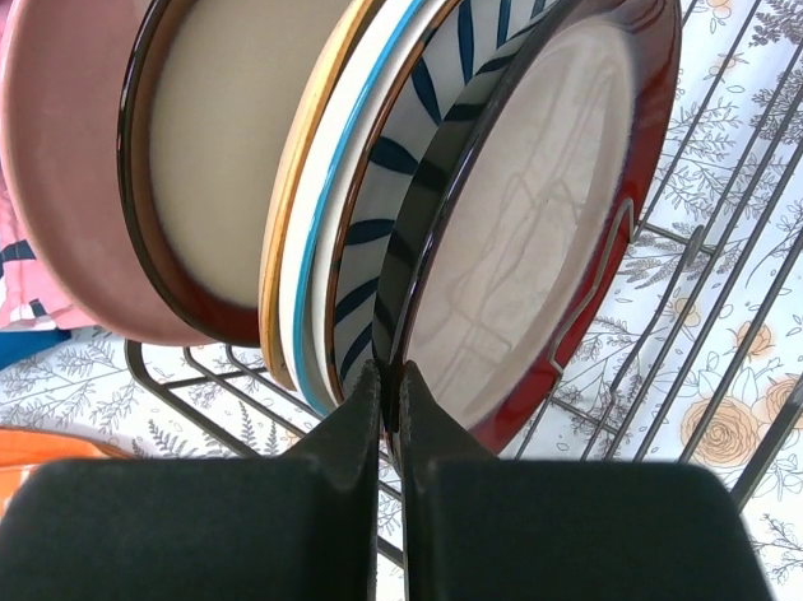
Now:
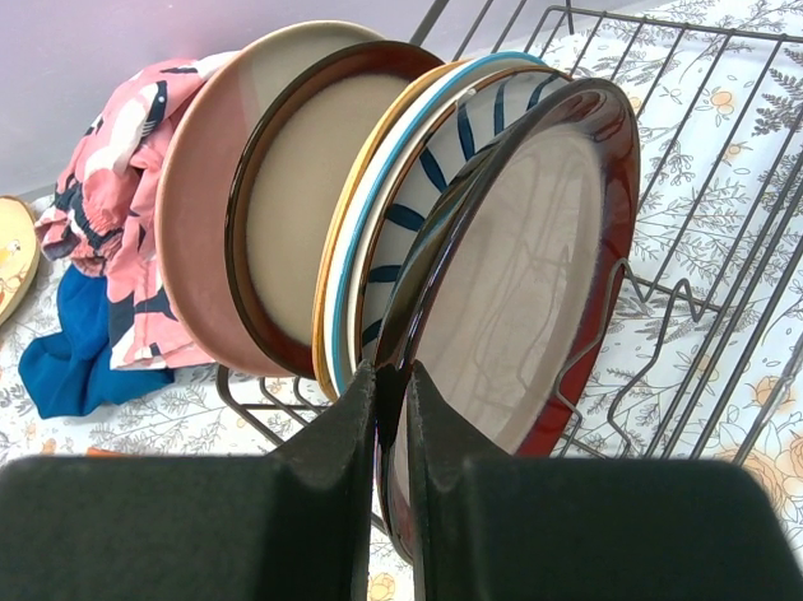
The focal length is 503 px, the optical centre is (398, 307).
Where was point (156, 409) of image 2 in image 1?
[51, 371]
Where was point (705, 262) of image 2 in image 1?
[691, 195]
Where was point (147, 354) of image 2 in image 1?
[27, 314]
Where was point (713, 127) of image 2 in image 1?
[707, 34]
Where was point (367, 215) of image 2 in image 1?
[342, 152]
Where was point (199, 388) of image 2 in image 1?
[104, 345]
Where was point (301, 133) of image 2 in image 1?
[221, 16]
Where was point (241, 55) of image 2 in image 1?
out of view
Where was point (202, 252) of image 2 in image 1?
[85, 195]
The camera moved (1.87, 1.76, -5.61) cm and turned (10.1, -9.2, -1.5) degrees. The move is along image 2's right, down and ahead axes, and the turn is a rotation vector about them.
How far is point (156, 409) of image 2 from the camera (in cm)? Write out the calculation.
Same point in image 1: (51, 371)
Lens distortion: small
Corrected for the turn = (51, 371) rotated by (-10.1, 9.2, 1.5) degrees = (147, 446)
Disparity in y = 446 − 409 = 37 px
Pixels from centre = 446 − 307 = 139 px
Depth = (focal length × move down − pixels from centre × move ahead) / disparity = (503 × 1.76 − 139 × (-5.61)) / 37 = (885.28 − (-779.79)) / 37 = 1665.07 / 37 = 45.0 cm
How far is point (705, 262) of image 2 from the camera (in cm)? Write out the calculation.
Same point in image 1: (691, 195)
Lens distortion: small
Corrected for the turn = (691, 195) rotated by (-10.1, 9.2, 1.5) degrees = (805, 287)
Disparity in x = 805 − 705 = 100 px
Pixels from centre = 805 − 398 = 407 px
Depth = (focal length × move right − pixels from centre × move ahead) / disparity = (503 × 1.87 − 407 × (-5.61)) / 100 = (940.61 − (-2283.27)) / 100 = 3223.88 / 100 = 32.2 cm
